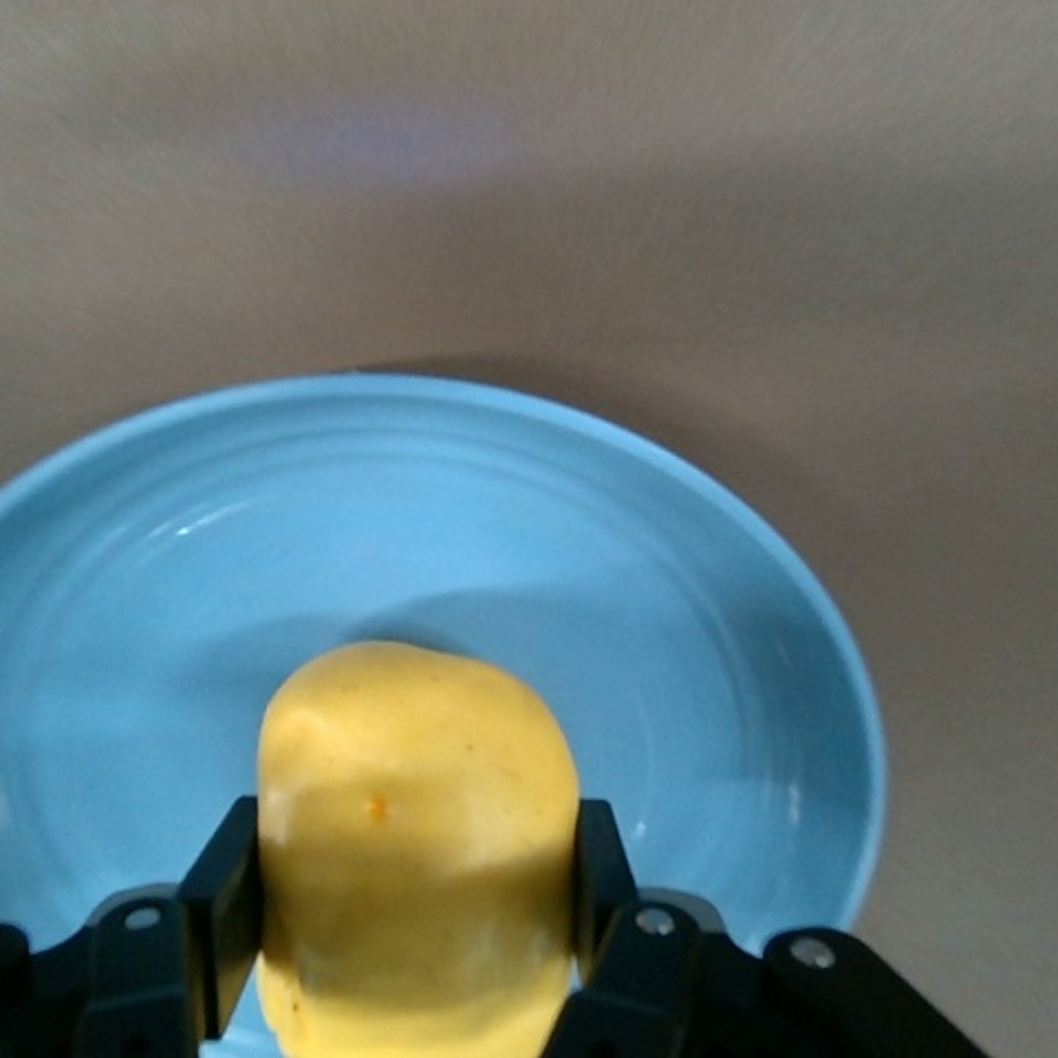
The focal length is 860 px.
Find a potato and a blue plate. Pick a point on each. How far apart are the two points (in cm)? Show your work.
Potato: pixel (417, 772), depth ≈ 13.2 cm
Blue plate: pixel (84, 655), depth ≈ 16.5 cm
Difference in the image plane ≈ 6.9 cm
Depth difference = 16.5 - 13.2 = 3.3 cm
Distance = √(difference in the image plane² + depth difference²) = √(6.9² + 3.3²) = 7.6 cm
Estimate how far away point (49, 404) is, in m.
0.15
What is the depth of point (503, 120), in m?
0.14
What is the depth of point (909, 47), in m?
0.14
